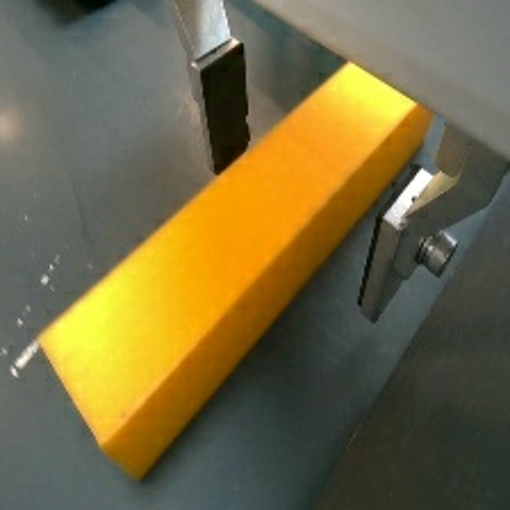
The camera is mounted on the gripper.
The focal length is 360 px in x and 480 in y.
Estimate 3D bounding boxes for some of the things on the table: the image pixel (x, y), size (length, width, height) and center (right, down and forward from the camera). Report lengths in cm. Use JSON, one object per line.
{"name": "yellow rectangular block", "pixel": [146, 347], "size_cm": [17.3, 4.2, 3.8], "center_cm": [0.8, -0.3, 15.5]}

